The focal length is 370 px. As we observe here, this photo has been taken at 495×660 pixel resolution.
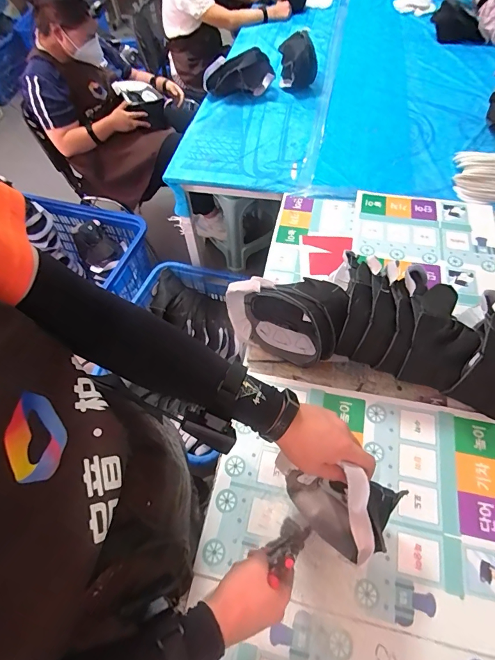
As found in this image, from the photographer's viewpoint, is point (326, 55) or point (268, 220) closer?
point (326, 55)

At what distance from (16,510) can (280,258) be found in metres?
0.89

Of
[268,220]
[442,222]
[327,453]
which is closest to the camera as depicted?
[327,453]

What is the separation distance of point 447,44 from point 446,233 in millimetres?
1297

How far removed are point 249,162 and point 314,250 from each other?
48.5 centimetres

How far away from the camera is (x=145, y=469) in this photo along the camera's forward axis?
447mm

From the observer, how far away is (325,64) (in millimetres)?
1653

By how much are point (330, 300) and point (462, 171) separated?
2.559 ft

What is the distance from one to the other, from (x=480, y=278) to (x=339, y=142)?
2.445ft

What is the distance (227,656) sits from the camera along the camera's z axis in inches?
22.72

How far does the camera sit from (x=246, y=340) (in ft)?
2.94

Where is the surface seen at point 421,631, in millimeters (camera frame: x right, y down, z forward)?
(271, 468, 582)

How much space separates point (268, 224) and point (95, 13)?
121.7 cm

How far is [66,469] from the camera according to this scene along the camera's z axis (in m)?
0.34

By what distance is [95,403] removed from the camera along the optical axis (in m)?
0.39

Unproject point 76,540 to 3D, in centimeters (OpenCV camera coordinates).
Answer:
(-14.6, 17.9, 31.9)

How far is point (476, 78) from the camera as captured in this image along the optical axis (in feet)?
4.93

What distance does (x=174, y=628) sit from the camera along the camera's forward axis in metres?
0.40

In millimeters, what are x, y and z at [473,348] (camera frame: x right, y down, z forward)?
(442, 36, 732)

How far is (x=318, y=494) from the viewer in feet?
2.26

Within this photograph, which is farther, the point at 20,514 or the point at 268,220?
the point at 268,220

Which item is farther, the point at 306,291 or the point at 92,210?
the point at 92,210

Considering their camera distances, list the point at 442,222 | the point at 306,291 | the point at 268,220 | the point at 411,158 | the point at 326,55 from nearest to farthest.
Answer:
the point at 306,291 → the point at 442,222 → the point at 411,158 → the point at 326,55 → the point at 268,220
